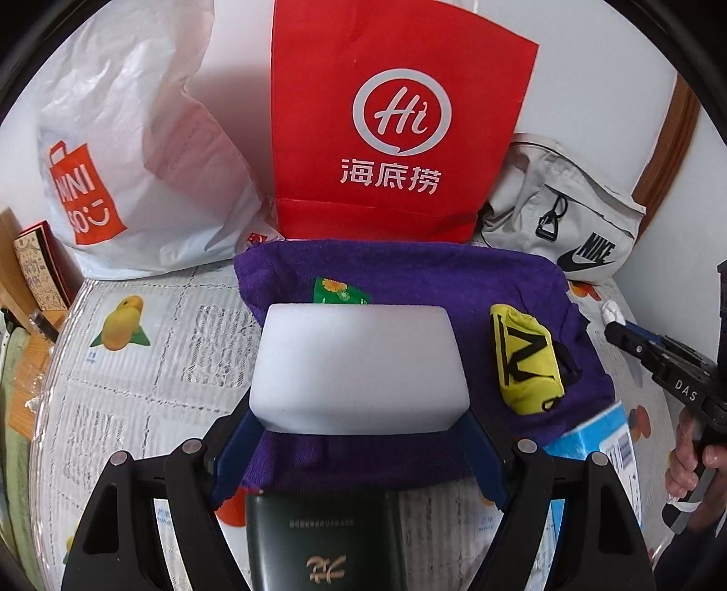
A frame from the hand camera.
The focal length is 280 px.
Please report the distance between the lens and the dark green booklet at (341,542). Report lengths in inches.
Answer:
The depth is 3.9 inches.
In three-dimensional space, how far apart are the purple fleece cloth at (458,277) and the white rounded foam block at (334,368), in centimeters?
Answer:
Around 23.3 centimeters.
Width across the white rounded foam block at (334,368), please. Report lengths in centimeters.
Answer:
Probably around 5.1 centimeters.
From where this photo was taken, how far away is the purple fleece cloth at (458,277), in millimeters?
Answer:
Estimated at 290 millimeters.
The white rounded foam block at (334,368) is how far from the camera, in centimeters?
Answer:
It's about 9.8 centimeters away.
